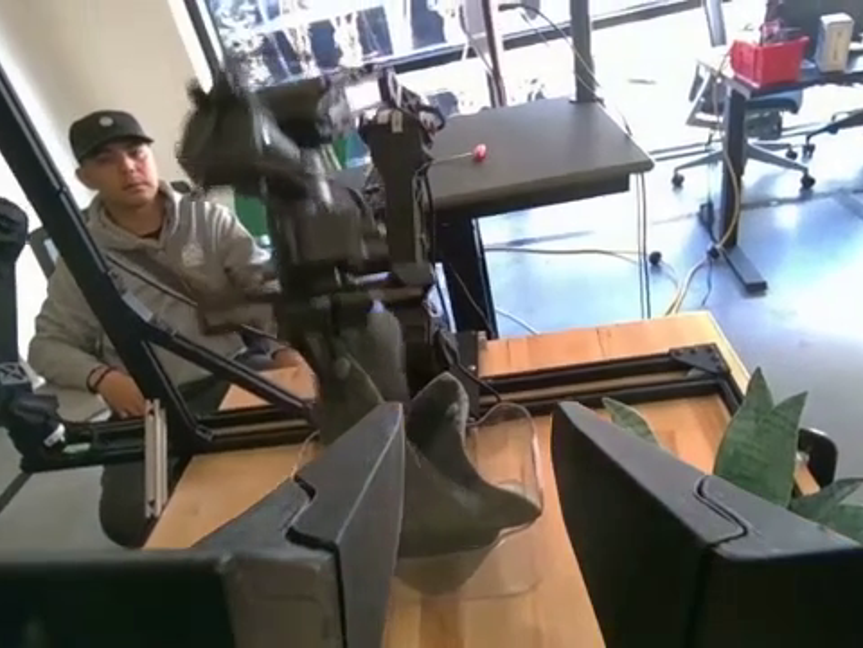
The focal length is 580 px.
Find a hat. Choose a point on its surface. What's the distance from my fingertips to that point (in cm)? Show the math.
Where the fingertips would meet: at (488, 424), depth ≈ 10.9 cm
Hat: at (106, 126), depth ≈ 145.6 cm
Ahead = object depth - fingertip depth = 145.6 - 10.9 = 134.7 cm
Right of the fingertips ≈ -83.2 cm
Down from the fingertips ≈ -51.9 cm
Distance = √(ahead² + right² + down²) = √(134.7² + (-83.2)² + (-51.9)²) = 166.6 cm
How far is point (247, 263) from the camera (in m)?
1.587
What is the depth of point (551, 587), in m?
0.562
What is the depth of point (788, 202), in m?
3.008
